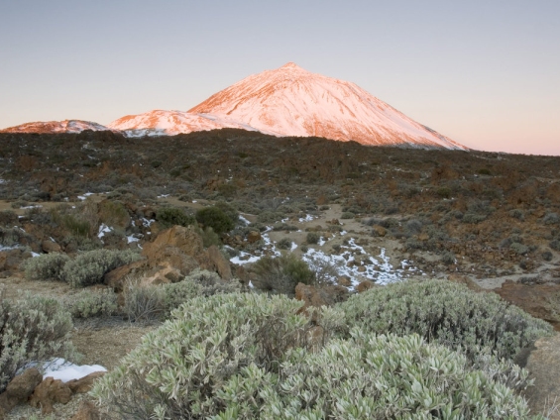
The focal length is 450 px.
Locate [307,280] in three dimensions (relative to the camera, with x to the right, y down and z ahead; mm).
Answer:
(523, 1334, 8504)

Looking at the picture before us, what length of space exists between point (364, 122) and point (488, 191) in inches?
2042

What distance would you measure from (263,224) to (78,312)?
1067cm

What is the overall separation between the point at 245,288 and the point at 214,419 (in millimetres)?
5103

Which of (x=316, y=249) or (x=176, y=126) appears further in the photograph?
(x=176, y=126)

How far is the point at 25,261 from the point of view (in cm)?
649

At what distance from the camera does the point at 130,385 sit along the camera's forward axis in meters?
1.95

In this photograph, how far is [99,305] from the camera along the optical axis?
14.2 ft

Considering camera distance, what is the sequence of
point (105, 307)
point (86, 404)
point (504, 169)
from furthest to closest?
point (504, 169)
point (105, 307)
point (86, 404)

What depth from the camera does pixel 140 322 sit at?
424 centimetres

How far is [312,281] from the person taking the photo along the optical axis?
8.57 m

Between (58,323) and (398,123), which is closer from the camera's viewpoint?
(58,323)

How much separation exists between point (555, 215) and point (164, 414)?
15336 millimetres

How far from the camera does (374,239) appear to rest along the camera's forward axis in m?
13.6

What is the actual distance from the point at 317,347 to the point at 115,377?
0.92 m

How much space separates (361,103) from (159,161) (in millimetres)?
55586

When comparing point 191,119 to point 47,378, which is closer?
point 47,378

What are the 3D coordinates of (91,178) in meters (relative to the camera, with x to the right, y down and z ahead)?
(-9.11, -1.51, 21.95)

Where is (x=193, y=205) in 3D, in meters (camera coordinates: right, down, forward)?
(-3.27, -0.17, 17.18)

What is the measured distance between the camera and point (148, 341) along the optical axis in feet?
6.70

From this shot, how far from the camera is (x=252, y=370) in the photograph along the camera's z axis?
172 centimetres

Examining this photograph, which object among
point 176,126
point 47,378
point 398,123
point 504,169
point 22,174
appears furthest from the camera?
point 398,123

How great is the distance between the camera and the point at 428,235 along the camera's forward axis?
13497 millimetres
